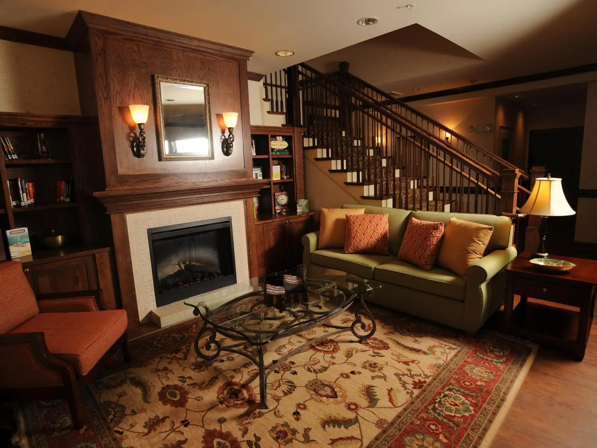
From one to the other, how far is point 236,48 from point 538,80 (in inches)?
202

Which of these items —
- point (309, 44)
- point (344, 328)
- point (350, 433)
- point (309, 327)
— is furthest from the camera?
point (309, 44)

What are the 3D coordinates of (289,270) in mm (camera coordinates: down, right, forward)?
(432, -84, 3252)

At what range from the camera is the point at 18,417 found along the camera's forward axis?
6.97 ft

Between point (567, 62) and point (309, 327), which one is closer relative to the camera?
point (309, 327)

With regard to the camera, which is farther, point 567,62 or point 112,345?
point 567,62

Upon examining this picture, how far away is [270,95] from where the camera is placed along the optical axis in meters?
5.03

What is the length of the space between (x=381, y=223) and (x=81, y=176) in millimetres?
3015

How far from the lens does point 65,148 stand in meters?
3.35

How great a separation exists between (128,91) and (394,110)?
533cm

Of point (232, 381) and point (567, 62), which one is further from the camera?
point (567, 62)

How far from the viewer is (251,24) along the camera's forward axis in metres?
3.13

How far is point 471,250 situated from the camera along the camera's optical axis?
2.96 meters

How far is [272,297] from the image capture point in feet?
9.14

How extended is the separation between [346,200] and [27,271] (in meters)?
3.55

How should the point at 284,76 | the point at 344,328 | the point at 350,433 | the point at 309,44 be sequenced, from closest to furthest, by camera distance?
the point at 350,433
the point at 344,328
the point at 309,44
the point at 284,76

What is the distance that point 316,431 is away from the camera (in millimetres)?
1920

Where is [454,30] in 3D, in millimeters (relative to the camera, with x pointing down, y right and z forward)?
(-2081, 1679, 3789)

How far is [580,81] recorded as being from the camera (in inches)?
216

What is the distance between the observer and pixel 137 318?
3.35 meters

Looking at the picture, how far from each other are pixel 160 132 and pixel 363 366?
2.68 m

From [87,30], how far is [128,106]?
63 centimetres

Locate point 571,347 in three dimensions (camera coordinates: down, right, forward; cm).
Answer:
(88, 195, 251)
